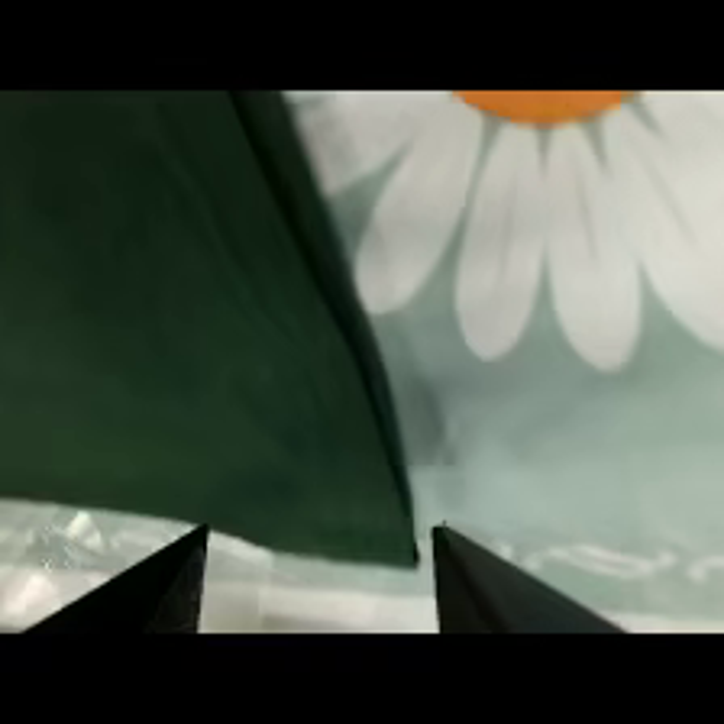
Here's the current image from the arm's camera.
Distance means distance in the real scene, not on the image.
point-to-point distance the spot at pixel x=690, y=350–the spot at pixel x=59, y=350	14.5 cm
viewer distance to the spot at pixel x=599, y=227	12.1 cm
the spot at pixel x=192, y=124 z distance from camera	13.3 cm
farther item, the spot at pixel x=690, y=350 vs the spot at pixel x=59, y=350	the spot at pixel x=59, y=350
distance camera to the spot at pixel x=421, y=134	12.1 cm
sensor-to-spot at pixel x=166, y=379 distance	18.3 cm
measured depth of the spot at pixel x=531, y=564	18.2 cm
